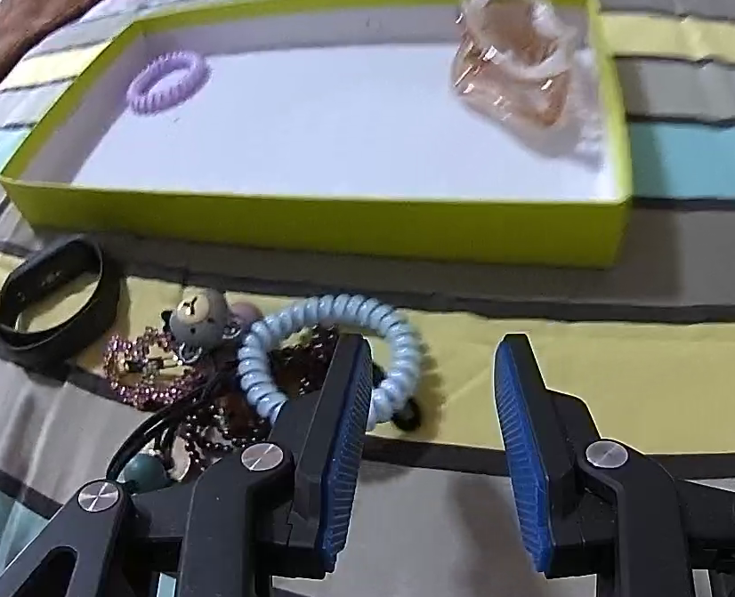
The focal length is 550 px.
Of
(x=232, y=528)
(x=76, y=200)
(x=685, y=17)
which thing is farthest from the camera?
(x=685, y=17)

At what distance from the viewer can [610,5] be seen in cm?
26.9

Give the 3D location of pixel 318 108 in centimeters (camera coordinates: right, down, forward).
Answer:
(-2.5, -9.0, 25.2)

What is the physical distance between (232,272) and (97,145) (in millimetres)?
142

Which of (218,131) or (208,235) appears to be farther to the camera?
(218,131)

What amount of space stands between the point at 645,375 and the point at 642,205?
71mm

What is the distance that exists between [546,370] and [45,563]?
0.142 metres

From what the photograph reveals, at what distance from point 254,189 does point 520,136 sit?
0.380 feet

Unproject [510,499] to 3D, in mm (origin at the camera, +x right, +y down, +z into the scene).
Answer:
(38, 57, 142)

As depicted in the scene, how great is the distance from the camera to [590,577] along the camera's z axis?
4.89 inches

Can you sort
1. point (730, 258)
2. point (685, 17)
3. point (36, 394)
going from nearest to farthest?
point (730, 258) → point (36, 394) → point (685, 17)

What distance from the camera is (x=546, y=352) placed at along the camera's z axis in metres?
0.164

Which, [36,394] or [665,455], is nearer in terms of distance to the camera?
[665,455]

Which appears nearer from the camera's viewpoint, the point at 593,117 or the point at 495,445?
the point at 495,445

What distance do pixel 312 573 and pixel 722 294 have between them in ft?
0.519

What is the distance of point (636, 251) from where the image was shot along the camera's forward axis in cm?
17.6

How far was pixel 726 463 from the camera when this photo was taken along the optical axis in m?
0.130

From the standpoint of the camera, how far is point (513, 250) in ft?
0.581

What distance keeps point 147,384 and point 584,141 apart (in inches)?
7.61

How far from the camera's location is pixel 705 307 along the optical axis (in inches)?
6.22

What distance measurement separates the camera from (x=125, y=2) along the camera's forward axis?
1.821 feet

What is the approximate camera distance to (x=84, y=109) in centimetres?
27.5

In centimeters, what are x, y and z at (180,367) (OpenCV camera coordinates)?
(-6.1, 2.4, 17.2)
